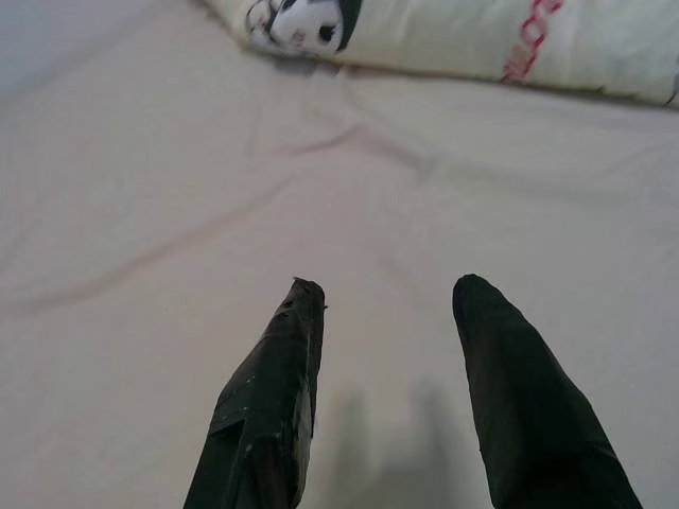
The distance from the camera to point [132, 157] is 47.1 centimetres.
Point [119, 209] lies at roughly 42.5 centimetres from the camera.
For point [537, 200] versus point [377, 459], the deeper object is point [537, 200].
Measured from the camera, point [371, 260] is 30.7 centimetres away.
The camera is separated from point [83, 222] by 43.1 centimetres.
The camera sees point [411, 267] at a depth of 29.5 centimetres.
